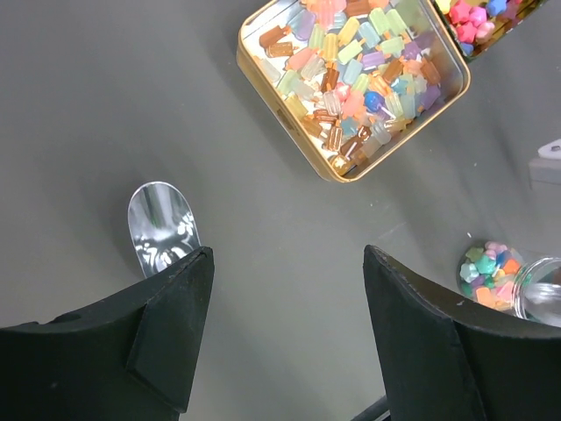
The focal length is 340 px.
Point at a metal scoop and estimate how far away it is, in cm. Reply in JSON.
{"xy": [164, 234], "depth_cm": 31.8}
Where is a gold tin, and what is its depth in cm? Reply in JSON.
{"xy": [419, 15], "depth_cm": 36.2}
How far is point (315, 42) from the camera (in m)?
0.367
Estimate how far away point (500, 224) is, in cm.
44.6
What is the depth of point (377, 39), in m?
0.380
